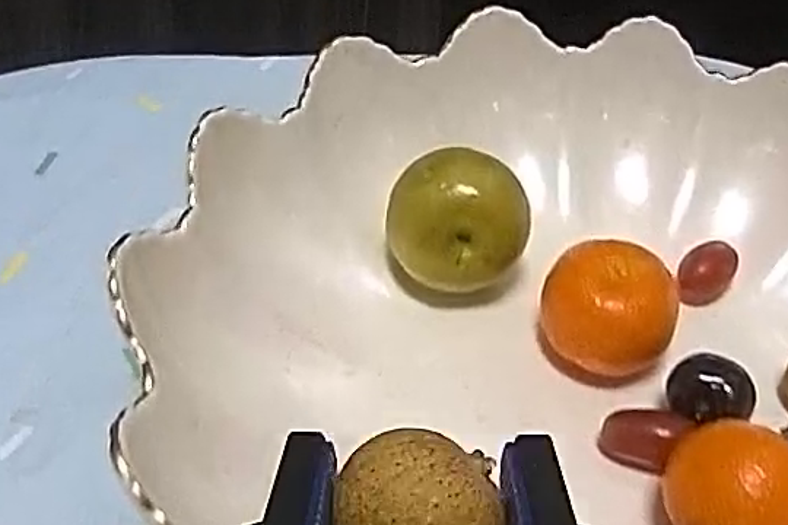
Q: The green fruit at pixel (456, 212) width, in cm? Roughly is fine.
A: around 5 cm
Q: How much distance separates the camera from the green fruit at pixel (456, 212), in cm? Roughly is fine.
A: around 29 cm
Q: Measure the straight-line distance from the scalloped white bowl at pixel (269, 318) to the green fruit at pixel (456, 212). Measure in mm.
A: around 68 mm
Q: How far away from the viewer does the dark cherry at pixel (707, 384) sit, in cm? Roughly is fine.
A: around 26 cm
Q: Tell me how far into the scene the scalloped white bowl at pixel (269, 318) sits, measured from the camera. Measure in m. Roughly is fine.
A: around 0.28 m
